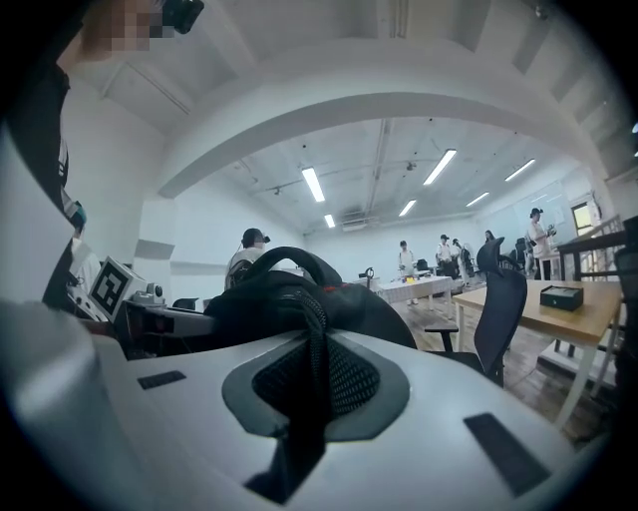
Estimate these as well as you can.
camera-to-spot at [311, 122] distance (feet): 3
depth reading for the spot at [317, 169] (feet): 10
estimated 3D distance, the spot at [311, 122] to the spot at [215, 193] (feet): 7
the spot at [438, 320] compared to the spot at [191, 306], nearer: spot at [191, 306]
camera range to the spot at [214, 281] (feet): 7
